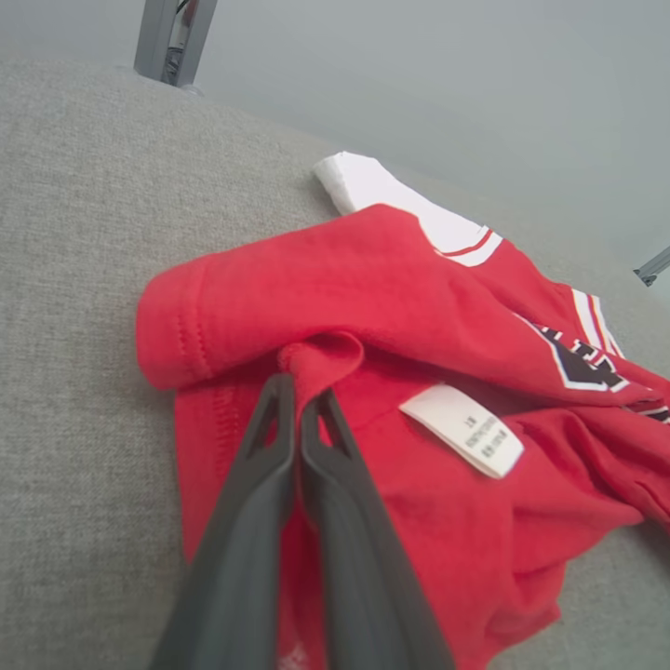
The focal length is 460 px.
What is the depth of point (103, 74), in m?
0.27
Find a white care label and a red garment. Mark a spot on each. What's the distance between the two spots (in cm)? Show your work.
White care label: pixel (443, 408), depth ≈ 12.9 cm
Red garment: pixel (331, 303), depth ≈ 12.0 cm
Offset in the image plane ≈ 4.3 cm
Depth offset = 12.9 - 12.0 = 0.9 cm
Distance = √(offset in the image plane² + depth offset²) = √(4.3² + 0.9²) = 4.4 cm
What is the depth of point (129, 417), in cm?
13.5
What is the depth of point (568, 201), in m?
0.82
